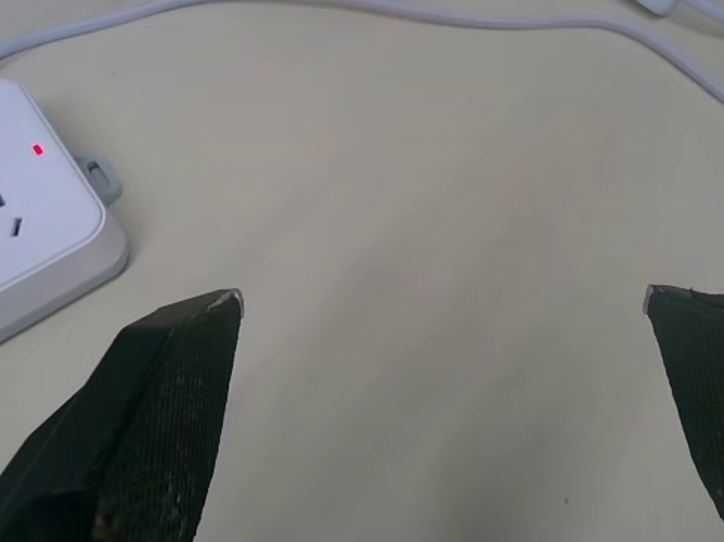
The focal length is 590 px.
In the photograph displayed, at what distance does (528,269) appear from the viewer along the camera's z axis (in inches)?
7.95

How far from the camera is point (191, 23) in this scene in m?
0.27

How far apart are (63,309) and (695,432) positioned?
18.5cm

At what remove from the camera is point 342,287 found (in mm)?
201

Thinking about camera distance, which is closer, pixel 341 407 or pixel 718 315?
pixel 718 315

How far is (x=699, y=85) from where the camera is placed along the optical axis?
0.812ft

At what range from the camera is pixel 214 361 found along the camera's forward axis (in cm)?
9.2

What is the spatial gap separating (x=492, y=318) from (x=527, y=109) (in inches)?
3.93

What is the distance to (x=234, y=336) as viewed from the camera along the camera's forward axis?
10.2cm

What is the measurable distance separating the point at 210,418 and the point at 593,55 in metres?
0.24

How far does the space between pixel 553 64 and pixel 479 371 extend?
5.95 inches

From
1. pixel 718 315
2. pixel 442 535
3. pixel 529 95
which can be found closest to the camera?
pixel 718 315

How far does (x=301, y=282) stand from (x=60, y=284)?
0.07 meters

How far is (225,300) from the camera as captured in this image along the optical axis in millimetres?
97

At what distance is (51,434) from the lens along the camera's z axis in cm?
6.4

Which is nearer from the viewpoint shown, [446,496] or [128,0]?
[446,496]

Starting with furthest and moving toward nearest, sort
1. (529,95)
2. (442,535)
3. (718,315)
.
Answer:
1. (529,95)
2. (442,535)
3. (718,315)

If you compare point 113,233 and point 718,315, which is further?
point 113,233

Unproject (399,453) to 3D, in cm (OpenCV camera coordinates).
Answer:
(1.1, 5.3, 17.0)

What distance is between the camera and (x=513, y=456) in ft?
0.55

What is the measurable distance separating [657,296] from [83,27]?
26.4 cm

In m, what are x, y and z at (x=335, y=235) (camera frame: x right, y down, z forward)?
(-0.009, -0.013, 0.211)

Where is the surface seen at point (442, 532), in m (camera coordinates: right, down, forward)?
(0.022, 0.071, 0.159)
